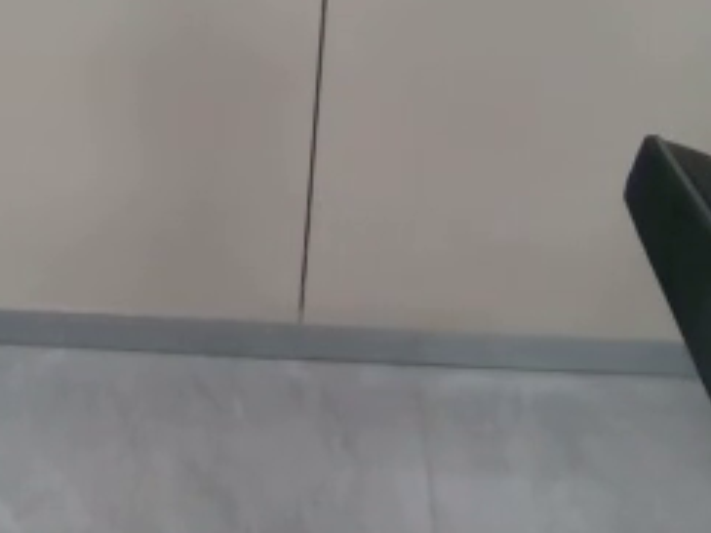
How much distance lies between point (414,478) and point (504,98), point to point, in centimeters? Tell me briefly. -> Straight-line distance, point (414,478) to point (504,98): 38.2 cm.
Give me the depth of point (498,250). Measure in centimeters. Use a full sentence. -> Seen from the camera, point (498,250) lies at a depth of 85.7 cm.
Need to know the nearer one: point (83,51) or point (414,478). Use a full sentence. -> Comparing point (83,51) with point (414,478), the nearer to the camera is point (83,51).
